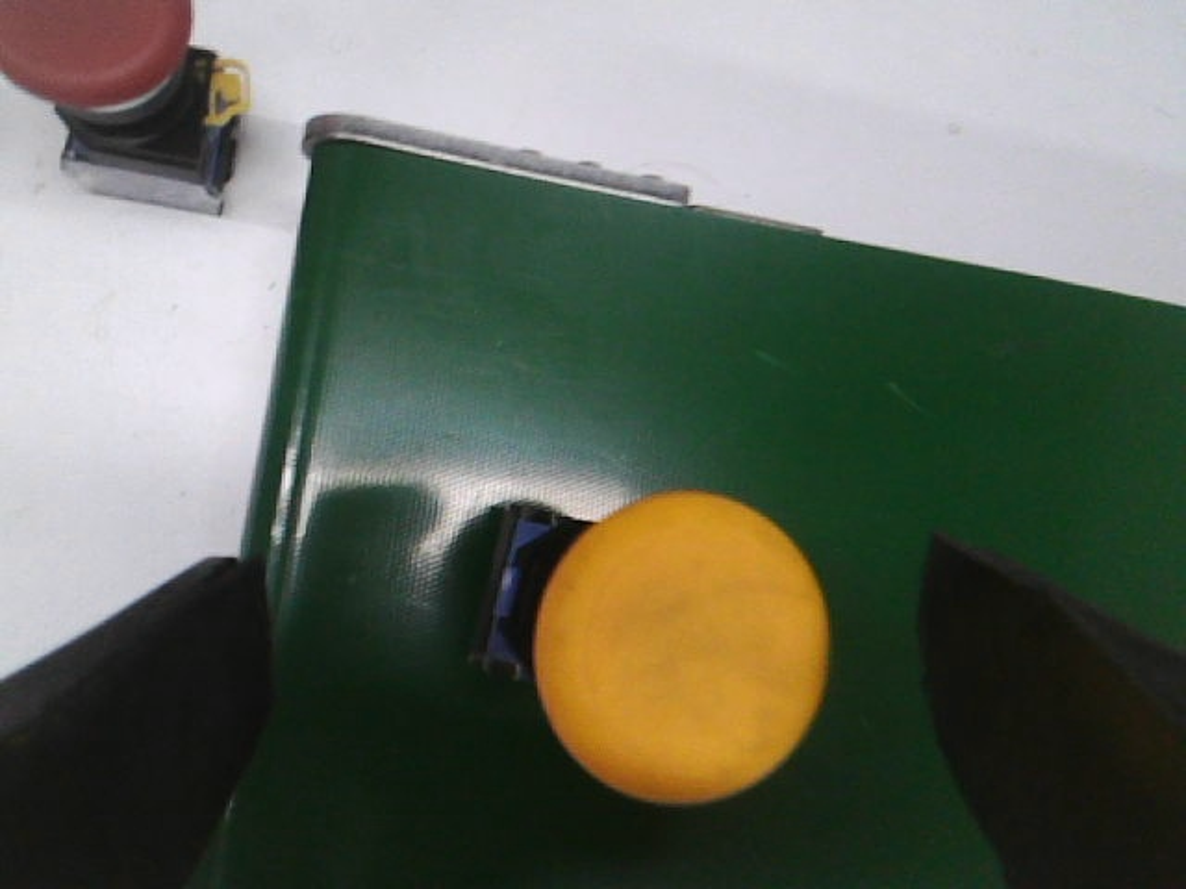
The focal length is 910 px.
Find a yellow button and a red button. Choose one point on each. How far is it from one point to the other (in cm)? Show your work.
Yellow button: at (681, 628), depth: about 11.5 cm
Red button: at (84, 54), depth: about 17.1 cm
Gap across the image: about 14.2 cm
Depth gap = 17.1 - 11.5 = 5.6 cm
Total distance = sqrt(gap across the image^2 + depth gap^2) = sqrt(14.2^2 + 5.6^2) = 15.3 cm
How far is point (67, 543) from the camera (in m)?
0.23
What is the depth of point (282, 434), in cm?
18.0
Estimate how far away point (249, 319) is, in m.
0.24
